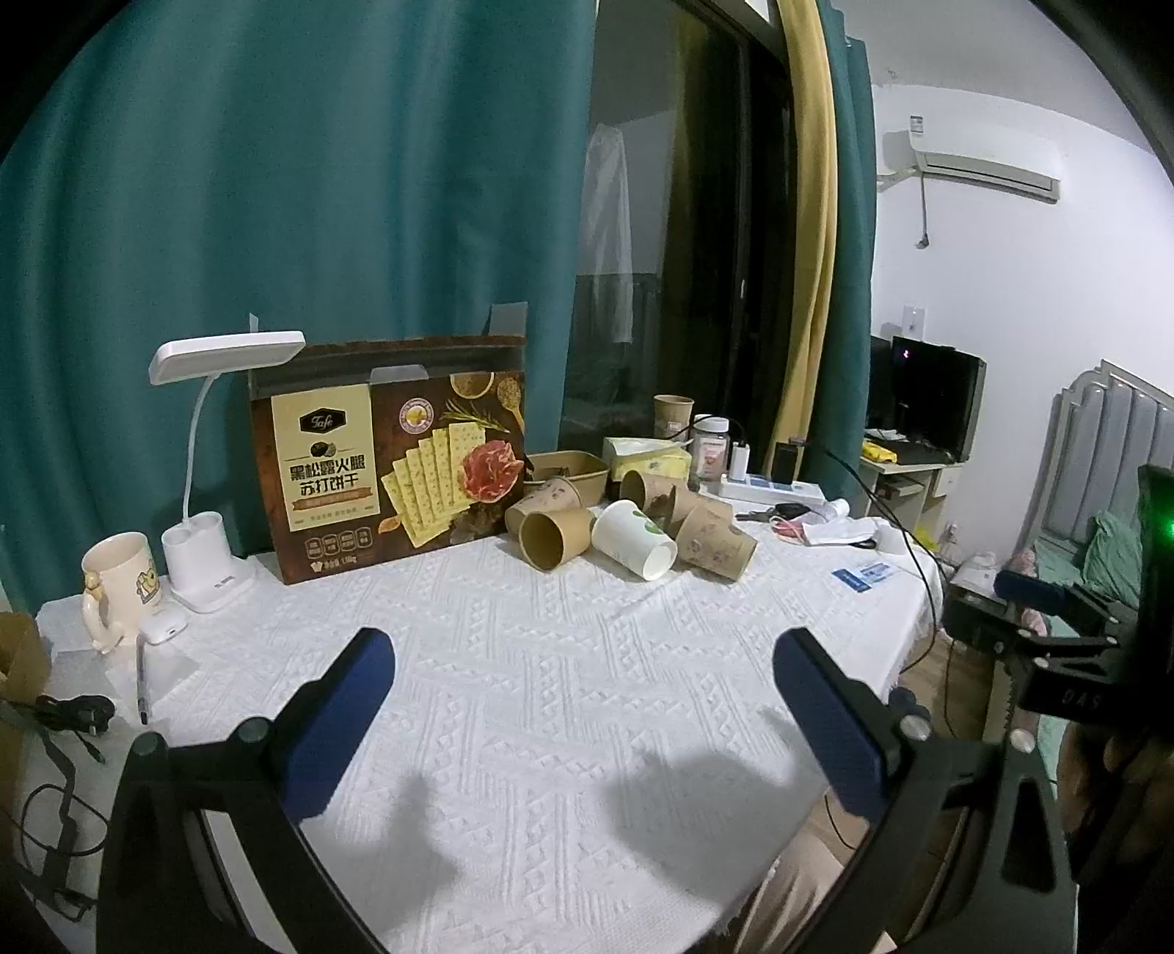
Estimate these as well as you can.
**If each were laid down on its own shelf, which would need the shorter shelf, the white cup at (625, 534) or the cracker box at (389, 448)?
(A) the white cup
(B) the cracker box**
A

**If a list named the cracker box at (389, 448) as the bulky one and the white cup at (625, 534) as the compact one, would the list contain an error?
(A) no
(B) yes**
A

